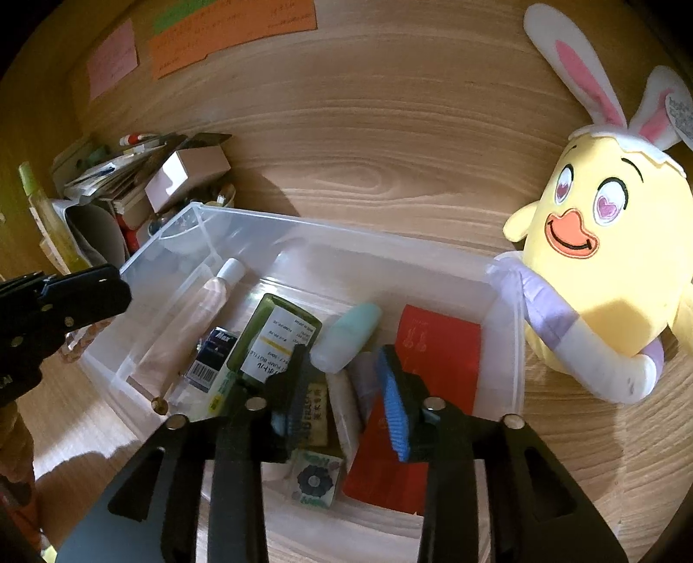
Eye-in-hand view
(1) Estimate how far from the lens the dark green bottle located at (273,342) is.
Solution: ~139 millimeters
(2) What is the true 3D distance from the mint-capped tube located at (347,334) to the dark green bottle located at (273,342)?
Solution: ~46 millimeters
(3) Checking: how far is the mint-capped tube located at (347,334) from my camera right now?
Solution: ~162 millimeters
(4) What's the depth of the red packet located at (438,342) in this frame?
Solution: ~152 millimeters
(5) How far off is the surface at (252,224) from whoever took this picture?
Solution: ~188 millimeters
